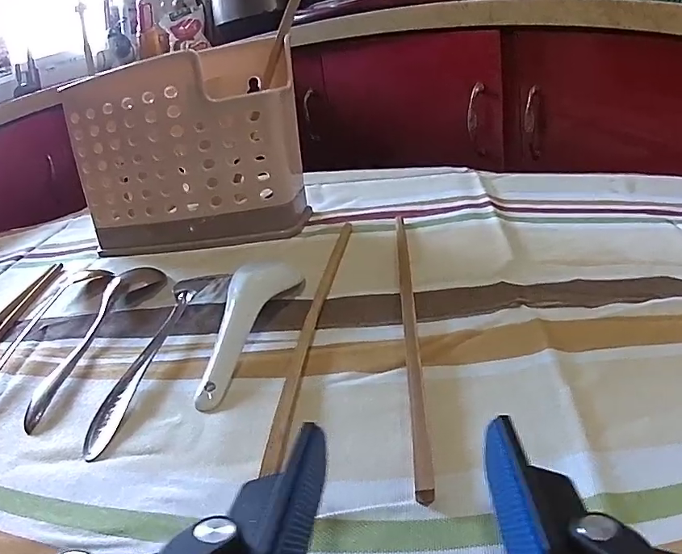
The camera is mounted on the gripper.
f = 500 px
The camera's distance to the point at column 23, row 69 comes out to 1067 mm.
Depth comparison of the point at column 646, row 45 and the point at column 101, row 279: the farther is the point at column 646, row 45.
The z-distance from the camera to the point at column 108, row 300 is 280 mm.
In this photo, of the point at column 545, row 147 and the point at column 10, row 467, the more distant one is the point at column 545, row 147.
The point at column 217, row 283 appears at a camera distance of 292 mm.
The distance from the point at column 23, row 69 to the point at column 217, row 283 is 1265 mm.
